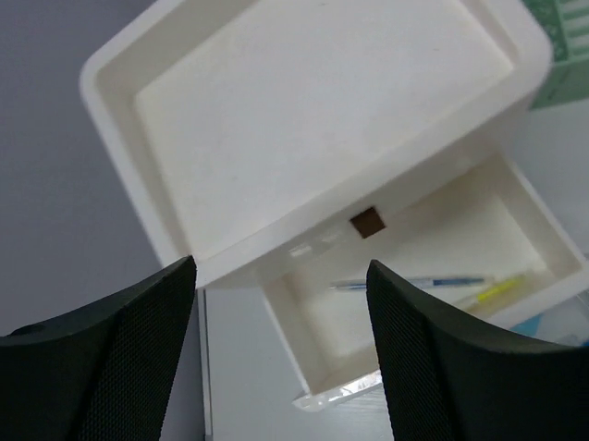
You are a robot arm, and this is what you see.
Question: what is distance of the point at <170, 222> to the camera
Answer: 10.5 inches.

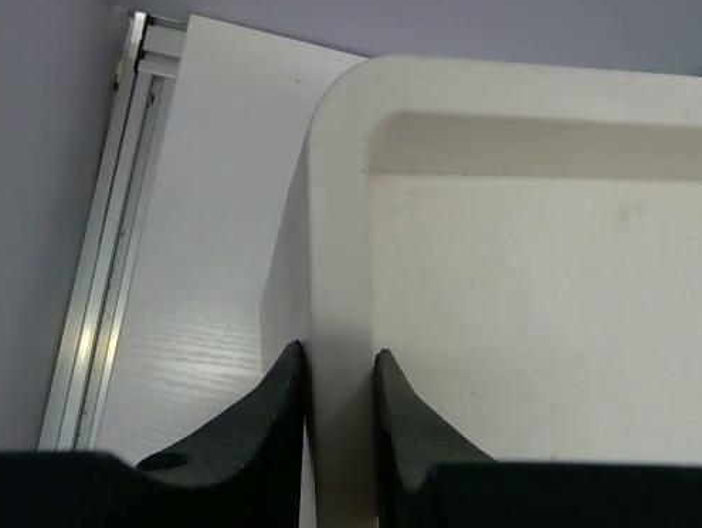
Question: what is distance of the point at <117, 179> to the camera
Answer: 16.2 inches.

